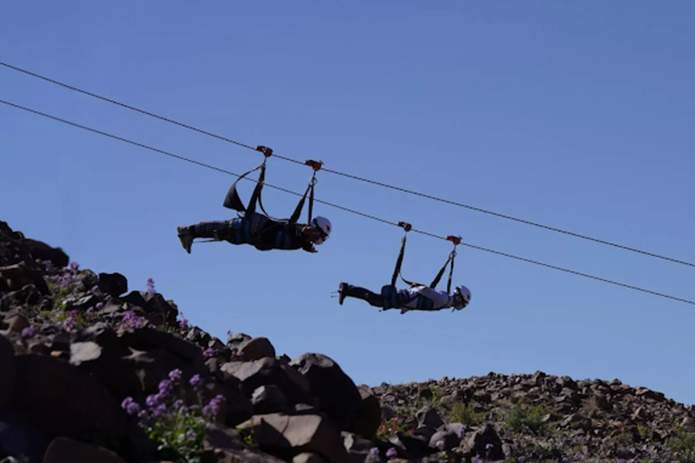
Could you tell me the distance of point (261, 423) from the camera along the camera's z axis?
1038 cm

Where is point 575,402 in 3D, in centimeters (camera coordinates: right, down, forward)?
(552, 414, 2717)

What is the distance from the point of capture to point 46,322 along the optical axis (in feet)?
40.1

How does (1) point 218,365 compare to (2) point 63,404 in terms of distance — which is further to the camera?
(1) point 218,365

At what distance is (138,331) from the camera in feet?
37.4

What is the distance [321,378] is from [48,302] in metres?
4.38

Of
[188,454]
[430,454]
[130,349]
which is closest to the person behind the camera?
[188,454]

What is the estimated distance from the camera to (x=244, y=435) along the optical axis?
10359 mm

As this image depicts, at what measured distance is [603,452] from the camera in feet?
66.7

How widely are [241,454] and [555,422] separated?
1547 cm

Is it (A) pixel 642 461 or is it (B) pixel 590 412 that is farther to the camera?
(B) pixel 590 412

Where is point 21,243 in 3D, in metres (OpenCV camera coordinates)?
(-5.23, 0.20, 18.02)

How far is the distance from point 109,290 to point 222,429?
7473 millimetres

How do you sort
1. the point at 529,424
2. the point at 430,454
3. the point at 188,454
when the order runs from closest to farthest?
1. the point at 188,454
2. the point at 430,454
3. the point at 529,424

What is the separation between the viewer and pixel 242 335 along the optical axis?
15781mm

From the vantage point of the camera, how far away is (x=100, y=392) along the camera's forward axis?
986 centimetres

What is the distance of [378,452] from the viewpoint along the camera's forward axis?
11.3 m

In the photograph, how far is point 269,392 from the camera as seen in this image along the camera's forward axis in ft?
36.7

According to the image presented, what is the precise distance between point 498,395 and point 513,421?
4.94 m

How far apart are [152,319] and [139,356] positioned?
4691 millimetres

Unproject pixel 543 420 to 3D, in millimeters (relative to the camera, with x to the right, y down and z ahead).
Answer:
(4081, 3949, 23422)

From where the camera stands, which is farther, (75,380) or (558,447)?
(558,447)

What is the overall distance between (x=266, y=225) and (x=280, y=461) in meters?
11.4
